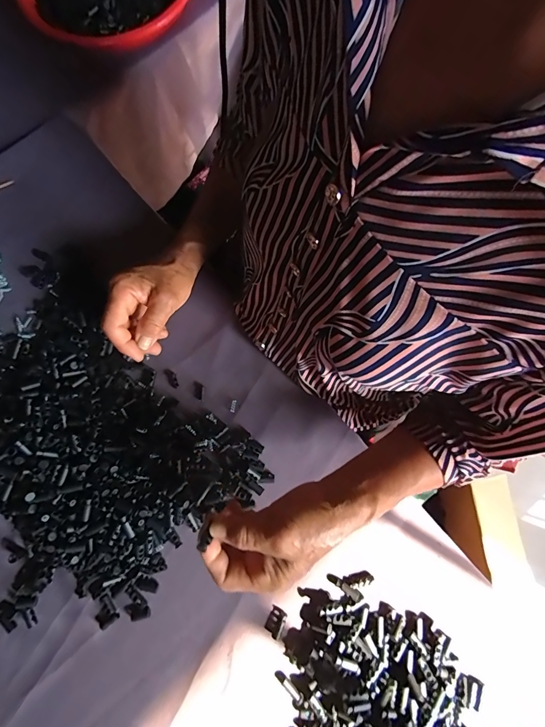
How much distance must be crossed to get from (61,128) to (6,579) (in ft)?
1.796

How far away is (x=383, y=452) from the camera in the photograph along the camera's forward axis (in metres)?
0.330

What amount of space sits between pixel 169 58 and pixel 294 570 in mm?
689

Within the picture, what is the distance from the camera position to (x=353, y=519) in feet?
0.910

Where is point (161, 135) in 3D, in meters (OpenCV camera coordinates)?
(-0.196, -0.403, 0.631)

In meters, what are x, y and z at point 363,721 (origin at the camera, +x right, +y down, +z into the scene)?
(0.082, 0.324, 0.323)

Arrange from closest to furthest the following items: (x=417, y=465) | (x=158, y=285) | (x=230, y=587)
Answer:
(x=230, y=587) < (x=417, y=465) < (x=158, y=285)

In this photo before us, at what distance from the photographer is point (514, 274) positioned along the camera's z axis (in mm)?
166

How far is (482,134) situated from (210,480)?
35.4cm

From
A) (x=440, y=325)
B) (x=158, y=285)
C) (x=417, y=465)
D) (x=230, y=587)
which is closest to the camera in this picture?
(x=440, y=325)

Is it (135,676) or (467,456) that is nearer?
(467,456)

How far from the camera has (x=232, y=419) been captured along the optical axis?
1.308 ft

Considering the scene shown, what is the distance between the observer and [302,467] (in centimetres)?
38.9

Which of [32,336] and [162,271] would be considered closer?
[162,271]

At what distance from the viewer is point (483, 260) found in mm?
169

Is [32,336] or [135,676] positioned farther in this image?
[32,336]

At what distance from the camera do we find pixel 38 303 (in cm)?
42.8

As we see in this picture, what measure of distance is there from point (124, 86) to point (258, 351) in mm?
445

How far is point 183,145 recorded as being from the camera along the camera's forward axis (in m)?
0.695

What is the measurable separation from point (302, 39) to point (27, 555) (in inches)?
19.84

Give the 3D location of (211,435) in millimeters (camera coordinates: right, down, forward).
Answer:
(-67, 80, 394)

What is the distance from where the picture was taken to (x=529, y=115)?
0.409 feet

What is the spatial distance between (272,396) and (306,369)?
6.1 cm
